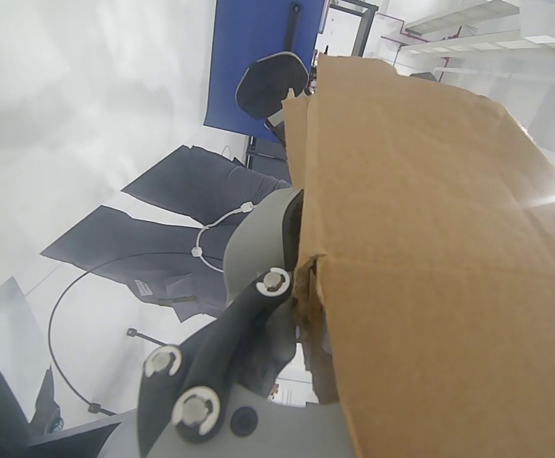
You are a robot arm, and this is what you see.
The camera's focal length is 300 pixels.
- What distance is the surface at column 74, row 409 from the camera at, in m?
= 1.558
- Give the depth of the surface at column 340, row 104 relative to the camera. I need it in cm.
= 10.9
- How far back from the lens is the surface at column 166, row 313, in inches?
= 103.4
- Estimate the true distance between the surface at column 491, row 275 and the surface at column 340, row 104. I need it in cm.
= 7.9
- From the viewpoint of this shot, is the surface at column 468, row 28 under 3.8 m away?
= No.
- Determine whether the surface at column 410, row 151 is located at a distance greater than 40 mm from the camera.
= Yes.
